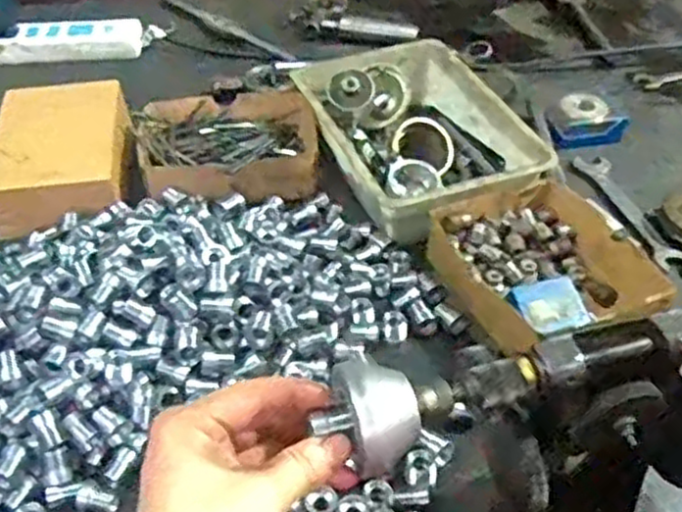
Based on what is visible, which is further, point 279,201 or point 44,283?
point 279,201

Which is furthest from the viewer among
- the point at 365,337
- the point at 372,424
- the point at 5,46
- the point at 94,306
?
the point at 5,46

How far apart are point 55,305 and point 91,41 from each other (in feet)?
1.714

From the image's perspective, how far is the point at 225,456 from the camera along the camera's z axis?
320 millimetres

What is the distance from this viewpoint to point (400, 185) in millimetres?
689

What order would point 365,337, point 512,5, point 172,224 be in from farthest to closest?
point 512,5 → point 172,224 → point 365,337

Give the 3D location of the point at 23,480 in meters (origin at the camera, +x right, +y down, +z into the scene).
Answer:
(-0.207, 0.146, 0.480)

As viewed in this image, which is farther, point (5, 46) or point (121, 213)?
point (5, 46)

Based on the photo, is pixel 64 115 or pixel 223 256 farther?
pixel 64 115

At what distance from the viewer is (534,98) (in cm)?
85.4

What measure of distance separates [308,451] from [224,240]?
0.304 m

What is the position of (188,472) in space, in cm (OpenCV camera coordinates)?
(-6.3, 8.9, 30.8)

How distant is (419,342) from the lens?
23.67 inches

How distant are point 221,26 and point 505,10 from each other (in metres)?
0.383

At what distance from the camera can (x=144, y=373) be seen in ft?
1.724

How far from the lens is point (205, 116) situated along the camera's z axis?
2.543 ft

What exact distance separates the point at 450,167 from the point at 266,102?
8.26 inches

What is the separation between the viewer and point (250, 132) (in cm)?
76.9

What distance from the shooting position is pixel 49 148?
69.2cm

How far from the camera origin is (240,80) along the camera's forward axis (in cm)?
85.0

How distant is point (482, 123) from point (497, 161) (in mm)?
43

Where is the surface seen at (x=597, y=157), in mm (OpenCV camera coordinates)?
(267, -103, 798)

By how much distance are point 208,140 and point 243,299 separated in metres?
0.240
